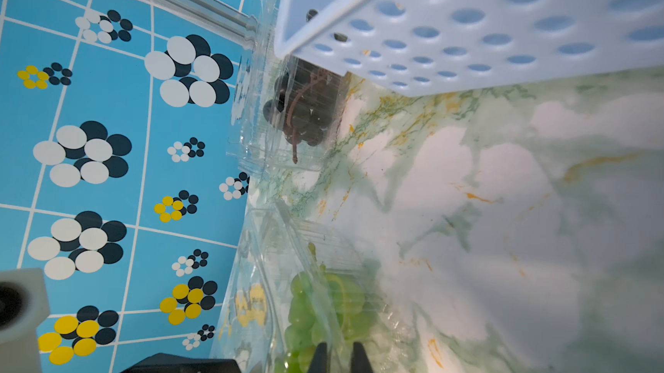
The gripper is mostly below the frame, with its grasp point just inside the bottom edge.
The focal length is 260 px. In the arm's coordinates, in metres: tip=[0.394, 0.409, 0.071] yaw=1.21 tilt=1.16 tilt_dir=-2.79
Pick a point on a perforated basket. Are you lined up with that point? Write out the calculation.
Perforated basket: at (427, 39)
Where the gripper would land if lowered vertically: (436, 343)
Error right in the picture ≈ 0.049 m, after correcting for the viewing angle (in raw pixels, the point is left of the landing spot)
Error up in the picture ≈ 0.099 m
Picture right, in the arm's axes = (cos(yaw), sin(yaw)) = (cos(1.21), sin(1.21)) = (0.353, 0.936)
Picture up, in the arm's axes = (-sin(yaw), cos(yaw)) = (-0.936, 0.353)
Move = error right × picture right + error up × picture up = 0.049 × (0.353, 0.936) + 0.099 × (-0.936, 0.353) = (-0.075, 0.081) m
New position = tip + move = (0.394, 0.409) + (-0.075, 0.081) = (0.319, 0.490) m
Length of the move = √((-0.075)² + 0.081²) = 0.110 m
Lined up (within 0.02 m)? 0.110 ≥ 0.02, so no
